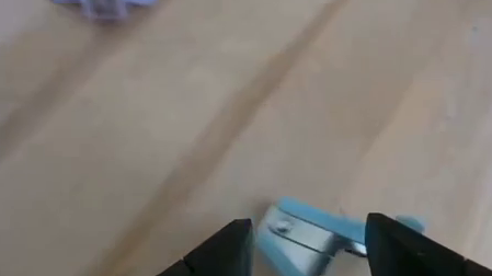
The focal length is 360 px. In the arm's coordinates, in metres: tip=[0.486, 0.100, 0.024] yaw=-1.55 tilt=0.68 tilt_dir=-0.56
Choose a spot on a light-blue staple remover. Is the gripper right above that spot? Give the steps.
Light-blue staple remover: pixel (312, 255)
Where the gripper would land: (293, 228)
Error right in the image ≈ 0.006 m
Error up in the image ≈ -0.009 m
Image right, in the arm's axes = (cos(yaw), sin(yaw)) = (cos(-1.55), sin(-1.55)) = (0.021, -1.000)
Image up, in the arm's axes = (-sin(yaw), cos(yaw)) = (1.000, 0.021)
Move = error right × image right + error up × image up = 0.006 × (0.021, -1.000) + (-0.009) × (1.000, 0.021) = (-0.009, -0.006) m
Target = tip + move = (0.486, 0.100) + (-0.009, -0.006) = (0.477, 0.094) m
Length of the move = √((-0.009)² + (-0.006)²) = 0.011 m
Lined up (within 0.02 m)? 0.011 < 0.02, so yes
